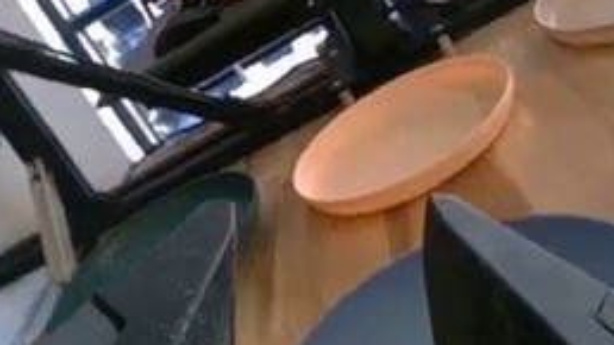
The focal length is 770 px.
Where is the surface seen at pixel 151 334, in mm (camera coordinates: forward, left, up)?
(67, 13, -14)

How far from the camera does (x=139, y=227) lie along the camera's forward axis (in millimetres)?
713

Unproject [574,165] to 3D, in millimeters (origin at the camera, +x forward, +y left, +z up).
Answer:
(470, -158, 5)

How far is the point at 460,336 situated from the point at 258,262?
498 mm

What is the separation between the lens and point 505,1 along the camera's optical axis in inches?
29.24

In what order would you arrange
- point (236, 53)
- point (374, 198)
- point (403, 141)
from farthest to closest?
point (236, 53), point (403, 141), point (374, 198)

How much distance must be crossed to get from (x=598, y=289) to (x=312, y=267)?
464mm

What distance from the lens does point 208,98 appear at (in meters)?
0.789

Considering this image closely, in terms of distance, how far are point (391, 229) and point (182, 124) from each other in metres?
0.424

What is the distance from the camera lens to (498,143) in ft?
1.776

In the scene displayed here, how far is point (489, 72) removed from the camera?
2.004 ft

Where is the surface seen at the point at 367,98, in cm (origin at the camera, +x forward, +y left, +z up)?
(68.8, -5.3, 6.7)

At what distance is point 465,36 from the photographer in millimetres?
749

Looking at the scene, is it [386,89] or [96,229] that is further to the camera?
[96,229]

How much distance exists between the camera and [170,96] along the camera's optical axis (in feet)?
2.587

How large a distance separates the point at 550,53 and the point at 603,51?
53 mm

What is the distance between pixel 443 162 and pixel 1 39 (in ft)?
1.601

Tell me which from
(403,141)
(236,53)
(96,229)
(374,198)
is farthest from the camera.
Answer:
(236,53)

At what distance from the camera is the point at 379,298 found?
41.7 cm

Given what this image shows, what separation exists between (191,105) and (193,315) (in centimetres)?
72.9

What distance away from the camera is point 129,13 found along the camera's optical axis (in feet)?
11.658

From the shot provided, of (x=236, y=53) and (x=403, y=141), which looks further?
(x=236, y=53)
